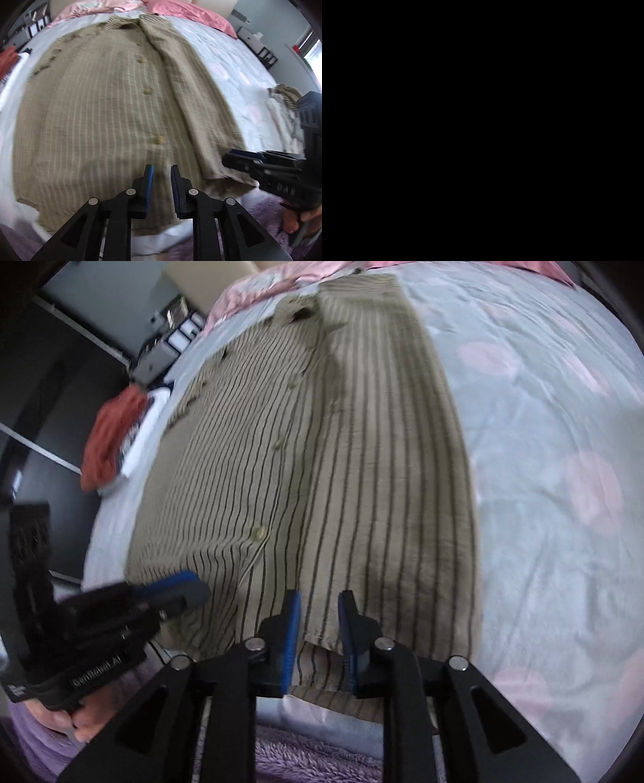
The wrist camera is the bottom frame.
Query: Is it pixel column 417, row 333 or pixel column 129, row 473 that's farther from the camera? Reply in plain English.
Result: Pixel column 129, row 473.
Query: Which is nearer to the camera, would you say: pixel column 432, row 525 or pixel column 310, row 552? Reply in plain English.
Result: Pixel column 432, row 525 is closer.
Query: nearer the camera? pixel column 376, row 442 or pixel column 397, row 625
Reply in plain English.
Result: Pixel column 397, row 625, I think.
Query: Calculate the distance from pixel column 310, row 552 to pixel column 429, row 620. Measure in centimetres. Roughly is fine. Reply in plain English.
Result: Best guess: 9 cm.
